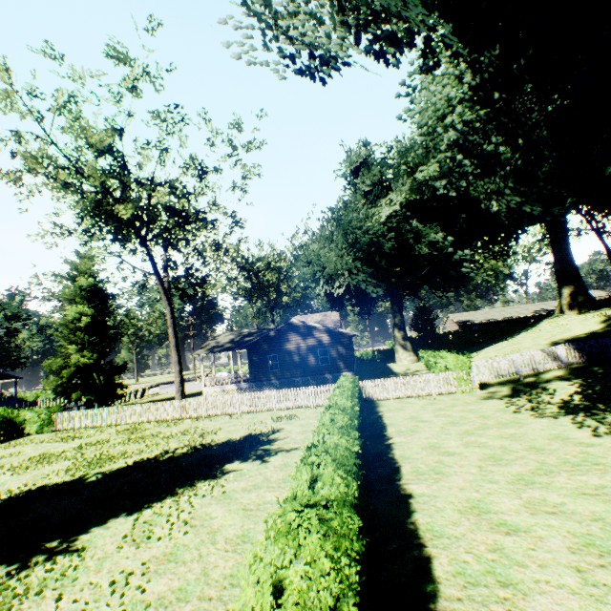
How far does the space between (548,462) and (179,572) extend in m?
9.58

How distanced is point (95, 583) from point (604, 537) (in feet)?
30.8

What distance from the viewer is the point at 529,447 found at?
9625 mm

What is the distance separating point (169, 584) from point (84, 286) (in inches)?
1235

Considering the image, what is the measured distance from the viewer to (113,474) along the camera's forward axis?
39.3ft

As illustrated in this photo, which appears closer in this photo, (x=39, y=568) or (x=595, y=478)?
(x=39, y=568)

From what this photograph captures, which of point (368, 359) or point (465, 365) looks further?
point (368, 359)

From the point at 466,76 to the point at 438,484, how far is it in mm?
14628

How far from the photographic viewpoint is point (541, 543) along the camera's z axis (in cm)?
549

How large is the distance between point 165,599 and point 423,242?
28.0 meters

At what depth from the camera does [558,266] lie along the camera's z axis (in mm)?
30891

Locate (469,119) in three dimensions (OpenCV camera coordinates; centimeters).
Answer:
(673, -763, 1255)

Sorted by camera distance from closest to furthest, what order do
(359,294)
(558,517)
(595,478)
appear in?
(558,517) → (595,478) → (359,294)

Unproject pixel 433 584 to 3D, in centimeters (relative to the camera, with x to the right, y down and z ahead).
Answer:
(206, 448, 490)

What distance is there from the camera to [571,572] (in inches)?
189

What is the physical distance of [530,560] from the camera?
16.8ft

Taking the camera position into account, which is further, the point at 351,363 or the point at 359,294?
the point at 359,294

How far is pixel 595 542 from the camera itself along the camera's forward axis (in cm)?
535

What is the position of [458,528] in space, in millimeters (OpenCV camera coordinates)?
(3103, 4515, 6188)

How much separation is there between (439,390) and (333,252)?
21.6 m

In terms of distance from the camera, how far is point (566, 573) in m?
4.80

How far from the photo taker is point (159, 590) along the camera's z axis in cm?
552

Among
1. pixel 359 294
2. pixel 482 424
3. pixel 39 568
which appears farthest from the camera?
pixel 359 294
